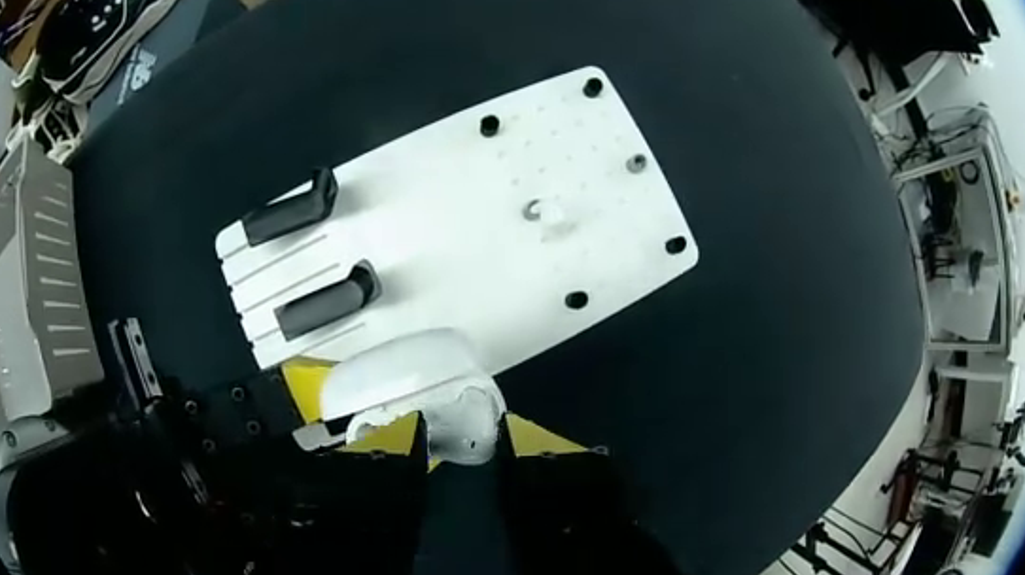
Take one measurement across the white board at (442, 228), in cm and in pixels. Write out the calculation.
True size ~ 15.8 cm
Edge pixels: (402, 139), (506, 368)
Size in the image = sqrt((506 - 402)**2 + (368 - 139)**2) = 252 px
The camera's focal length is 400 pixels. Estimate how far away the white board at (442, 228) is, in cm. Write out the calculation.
Distance from the camera = focal length * true size / size in the image = 400 * 15.8 / 252 = 25.1 cm
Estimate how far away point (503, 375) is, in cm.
24.0
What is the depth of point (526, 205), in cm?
23.8
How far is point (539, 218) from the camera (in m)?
0.24
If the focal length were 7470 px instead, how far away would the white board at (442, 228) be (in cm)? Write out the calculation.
Distance from the camera = focal length * true size / size in the image = 7470 * 15.8 / 252 = 468.4 cm
